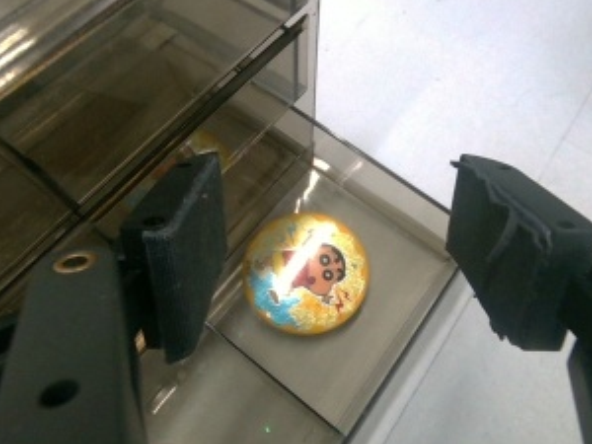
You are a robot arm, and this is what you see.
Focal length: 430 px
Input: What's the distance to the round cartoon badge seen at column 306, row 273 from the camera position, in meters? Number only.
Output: 0.147
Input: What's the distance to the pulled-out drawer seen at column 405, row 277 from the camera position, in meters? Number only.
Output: 0.153
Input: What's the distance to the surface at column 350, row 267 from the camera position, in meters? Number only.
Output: 0.148
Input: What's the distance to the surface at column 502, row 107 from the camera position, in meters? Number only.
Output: 0.188
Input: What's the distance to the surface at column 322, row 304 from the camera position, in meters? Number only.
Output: 0.144
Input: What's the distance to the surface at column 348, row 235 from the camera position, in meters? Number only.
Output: 0.153
